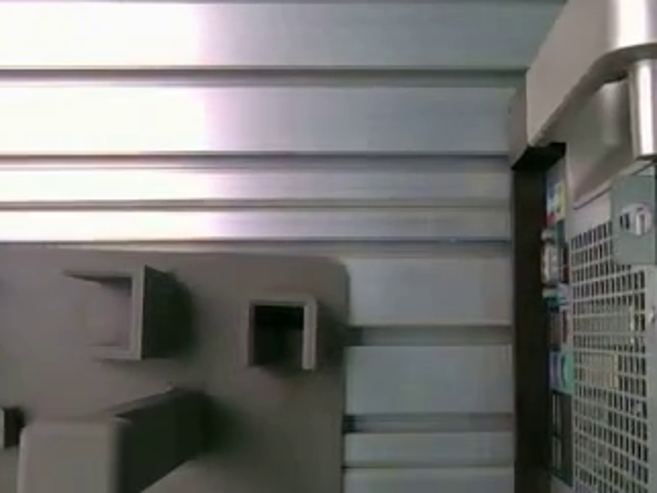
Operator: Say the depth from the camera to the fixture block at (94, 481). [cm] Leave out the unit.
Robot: 22.2
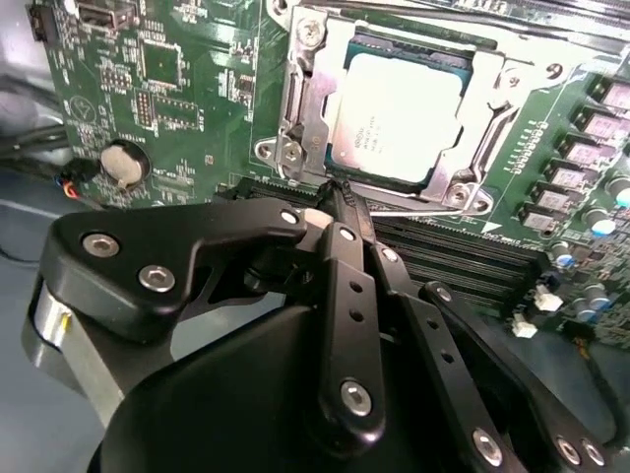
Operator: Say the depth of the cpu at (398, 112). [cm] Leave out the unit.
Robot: 14.1
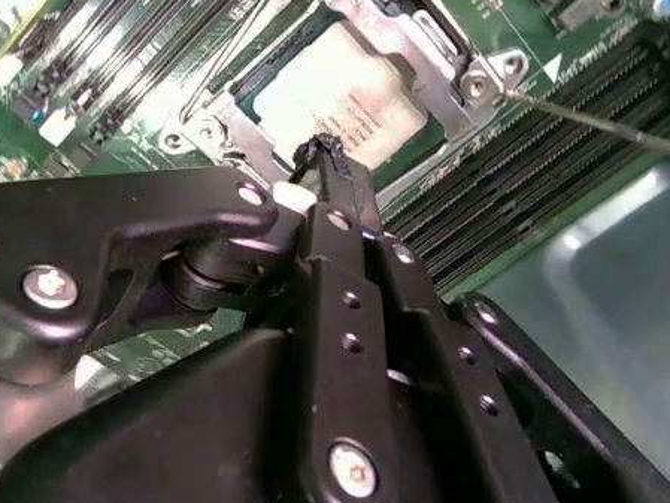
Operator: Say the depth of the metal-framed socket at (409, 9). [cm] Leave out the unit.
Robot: 17.3
